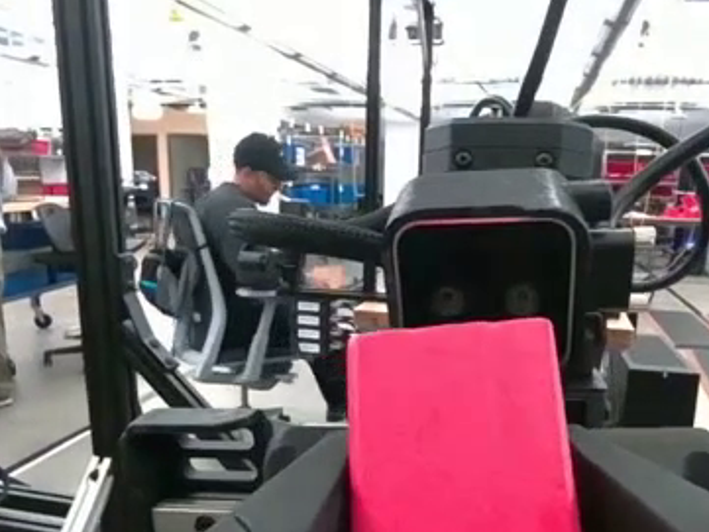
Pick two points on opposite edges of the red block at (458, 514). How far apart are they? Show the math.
Real span ≈ 3.0 cm
Opposite edges: (351, 518), (575, 511)
Span in the image = √((575 − 351)² + (518 − 511)²) = 224 px
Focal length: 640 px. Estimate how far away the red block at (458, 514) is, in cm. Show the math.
Depth = focal length × real span / span in the image = 640 × 3.0 / 224 = 8.6 cm
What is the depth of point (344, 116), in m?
5.06
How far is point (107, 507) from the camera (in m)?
0.58
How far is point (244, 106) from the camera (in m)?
4.95
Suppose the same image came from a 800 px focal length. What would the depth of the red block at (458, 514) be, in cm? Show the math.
Depth = focal length × real span / span in the image = 800 × 3.0 / 224 = 10.7 cm
